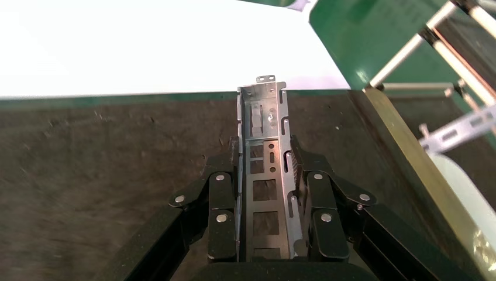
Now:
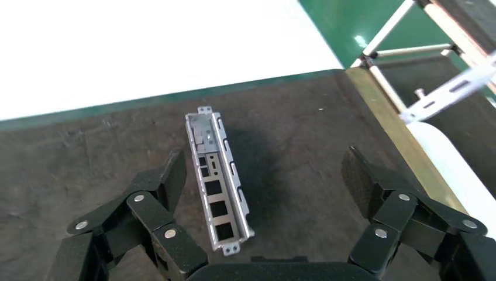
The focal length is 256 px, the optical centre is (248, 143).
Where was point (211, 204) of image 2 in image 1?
moved
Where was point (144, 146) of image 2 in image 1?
[139, 146]
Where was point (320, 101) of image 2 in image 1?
[336, 119]
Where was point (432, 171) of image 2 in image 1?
[458, 207]
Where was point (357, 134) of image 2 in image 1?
[375, 159]
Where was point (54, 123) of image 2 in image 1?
[37, 109]
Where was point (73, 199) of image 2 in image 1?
[43, 200]
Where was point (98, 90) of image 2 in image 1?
[95, 81]
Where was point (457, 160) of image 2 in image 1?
[479, 198]
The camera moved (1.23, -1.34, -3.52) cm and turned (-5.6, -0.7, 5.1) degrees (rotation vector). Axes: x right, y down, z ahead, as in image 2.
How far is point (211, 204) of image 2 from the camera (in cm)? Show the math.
In image 1: it moved, so can't triangulate
Depth ≈ 23.4 cm
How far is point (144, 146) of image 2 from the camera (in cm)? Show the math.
In image 1: (139, 146)
Lens distortion: small
Corrected for the turn = (139, 146) rotated by (5.6, 0.7, -5.1) degrees = (142, 131)
Disparity in y = 131 - 146 = -15 px
Pixels from centre = 131 - 143 = -12 px
Depth = (focal length · move down - pixels from centre · move ahead) / disparity = (256 · (-1.34) - (-12) · (-3.52)) / (-15) = (-343.04 - 42.24) / (-15) = -385.28 / (-15) = 25.7 cm
